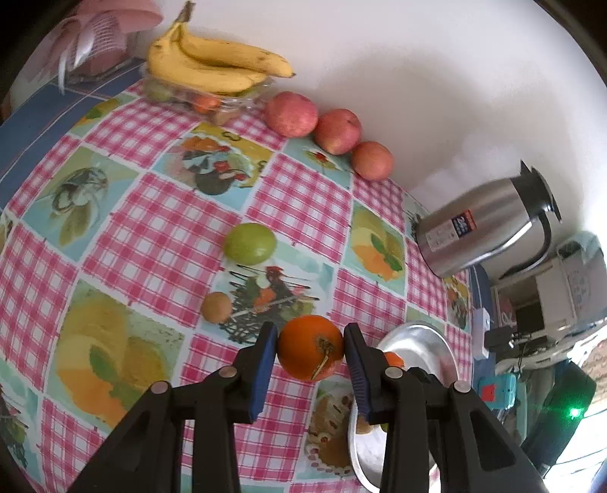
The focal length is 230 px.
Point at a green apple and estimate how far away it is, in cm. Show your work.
Location: (249, 243)
Edge pixels: (224, 238), (275, 250)
Apparent size = sqrt((275 - 224)^2 + (250 - 238)^2) = 52 px
True size ≈ 4.7 cm
Distance = focal length * true size / apparent size = 230 * 4.7 / 52 = 20.8 cm
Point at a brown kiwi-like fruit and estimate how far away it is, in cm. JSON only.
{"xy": [216, 307], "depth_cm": 17.3}
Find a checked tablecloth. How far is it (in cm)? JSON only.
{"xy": [159, 243], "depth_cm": 18.3}
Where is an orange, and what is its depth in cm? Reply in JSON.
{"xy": [310, 347], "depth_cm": 10.2}
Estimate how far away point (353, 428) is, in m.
0.176
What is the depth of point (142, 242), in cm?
17.3
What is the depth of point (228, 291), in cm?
20.3
